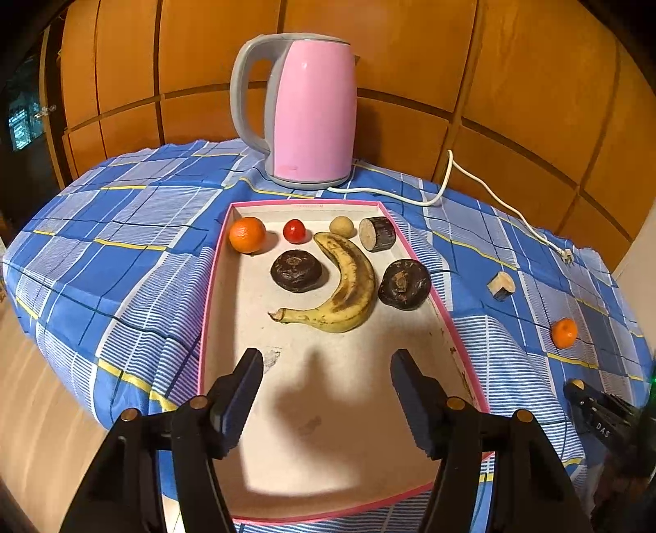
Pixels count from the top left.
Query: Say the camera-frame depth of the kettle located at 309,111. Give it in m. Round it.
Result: 0.28 m
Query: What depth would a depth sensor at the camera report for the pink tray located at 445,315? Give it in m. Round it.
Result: 0.20 m
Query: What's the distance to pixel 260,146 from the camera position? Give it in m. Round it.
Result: 0.32 m
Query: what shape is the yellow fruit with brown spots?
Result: it's long and curved, like a crescent.
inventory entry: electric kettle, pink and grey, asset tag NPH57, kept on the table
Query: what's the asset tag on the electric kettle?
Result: the kettle's asset tag is NPH57.
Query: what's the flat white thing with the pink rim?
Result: it's a tray.
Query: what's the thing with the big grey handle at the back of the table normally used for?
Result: it's normally used for boiling water.
